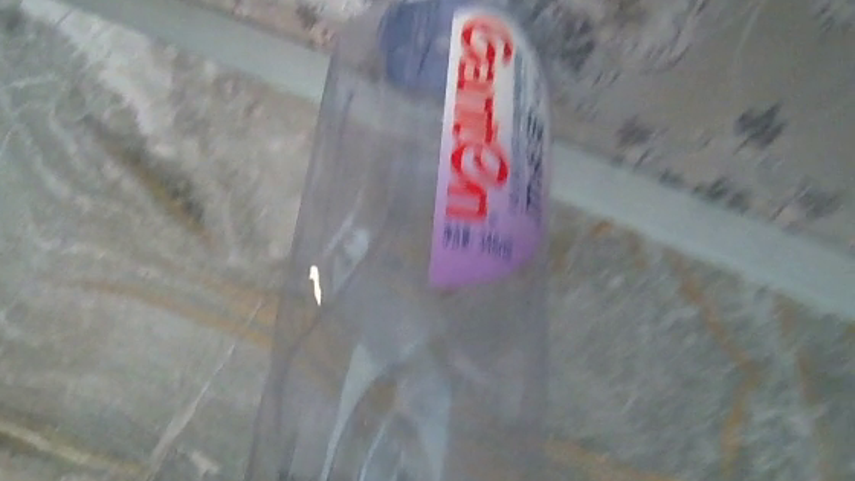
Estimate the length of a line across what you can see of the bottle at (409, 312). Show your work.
Physical size ≈ 7.0 cm
Edge pixels: (278, 309), (545, 316)
Size in pixels = √((545 − 278)² + (316 − 309)²) = 267 px
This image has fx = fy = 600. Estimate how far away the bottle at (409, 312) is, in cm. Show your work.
Depth = focal length × physical size / size in pixels = 600 × 7.0 / 267 = 15.7 cm
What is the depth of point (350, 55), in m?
0.190
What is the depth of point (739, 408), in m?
0.142
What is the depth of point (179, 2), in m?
0.215
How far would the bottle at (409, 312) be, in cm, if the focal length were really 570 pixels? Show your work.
Depth = focal length × physical size / size in pixels = 570 × 7.0 / 267 = 14.9 cm
